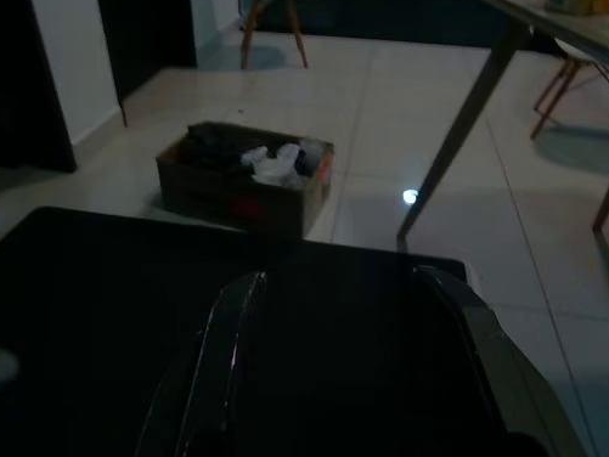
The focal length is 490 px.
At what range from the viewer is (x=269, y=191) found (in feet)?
4.18

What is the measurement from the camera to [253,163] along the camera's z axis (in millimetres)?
1302

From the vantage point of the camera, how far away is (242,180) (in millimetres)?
1286

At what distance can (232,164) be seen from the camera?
1303mm

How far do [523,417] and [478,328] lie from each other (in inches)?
0.62

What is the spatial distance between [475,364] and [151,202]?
1504 mm

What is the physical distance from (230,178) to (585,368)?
3.016 ft

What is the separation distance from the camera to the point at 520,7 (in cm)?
71.7

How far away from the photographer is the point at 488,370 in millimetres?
77

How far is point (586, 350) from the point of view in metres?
1.10

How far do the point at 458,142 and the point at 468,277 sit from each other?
353 mm

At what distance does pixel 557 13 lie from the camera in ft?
2.27

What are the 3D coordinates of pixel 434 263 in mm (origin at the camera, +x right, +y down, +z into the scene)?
(339, 90, 1311)

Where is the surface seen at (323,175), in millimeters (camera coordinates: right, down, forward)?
(56, -153, 1429)

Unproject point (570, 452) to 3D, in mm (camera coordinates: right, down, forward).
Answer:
(33, 28, 64)

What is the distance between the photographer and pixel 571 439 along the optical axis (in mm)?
68
